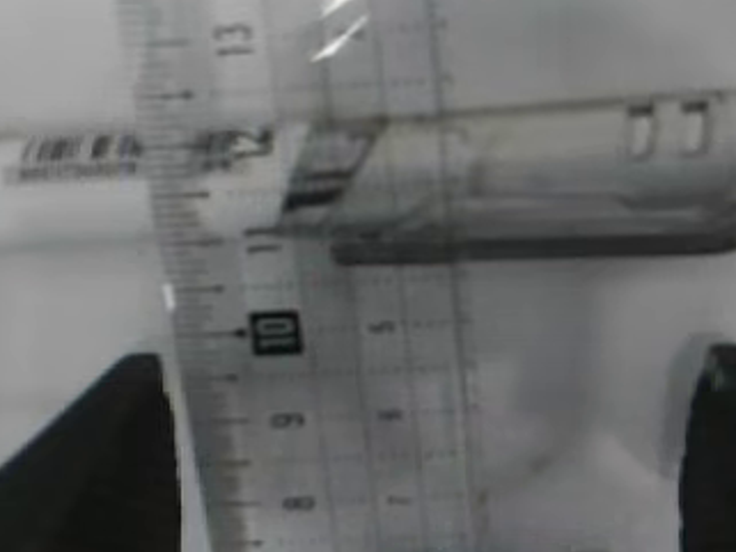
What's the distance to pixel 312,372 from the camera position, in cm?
12.3cm.
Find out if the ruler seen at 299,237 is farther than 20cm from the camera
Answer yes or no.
No.
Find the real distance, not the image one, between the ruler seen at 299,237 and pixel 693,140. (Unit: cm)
4.0cm.
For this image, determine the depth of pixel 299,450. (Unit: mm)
127mm.
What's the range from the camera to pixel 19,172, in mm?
112mm.
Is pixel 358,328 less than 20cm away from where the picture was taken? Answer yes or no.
Yes.
